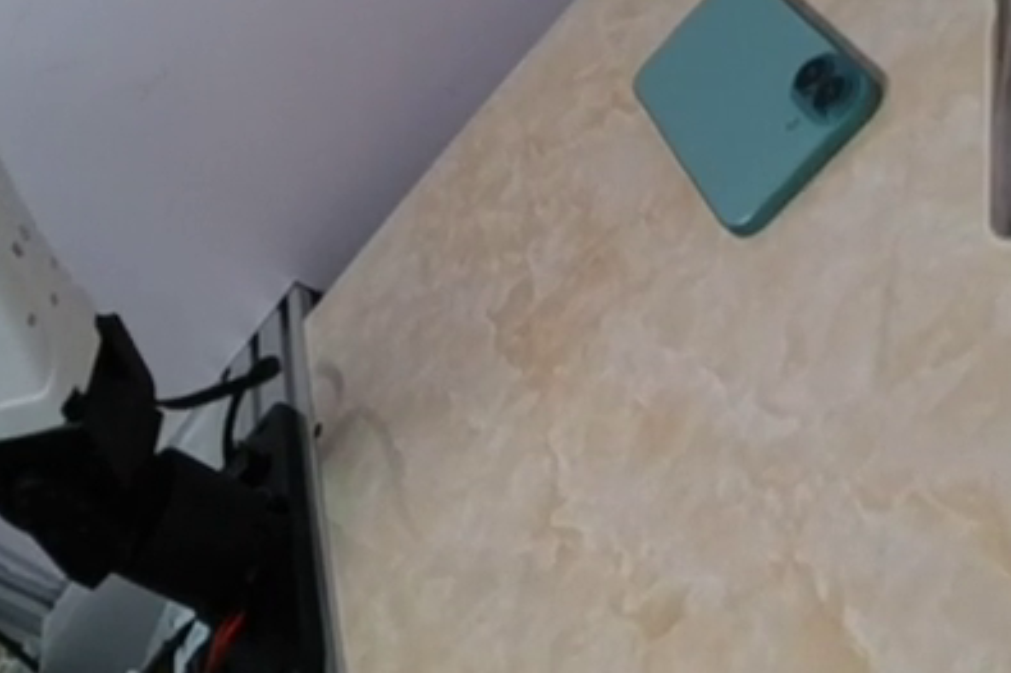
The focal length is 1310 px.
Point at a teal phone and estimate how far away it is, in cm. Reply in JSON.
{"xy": [758, 98], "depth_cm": 46.8}
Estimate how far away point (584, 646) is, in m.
0.402
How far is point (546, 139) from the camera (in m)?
0.602
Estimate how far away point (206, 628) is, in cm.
61.5
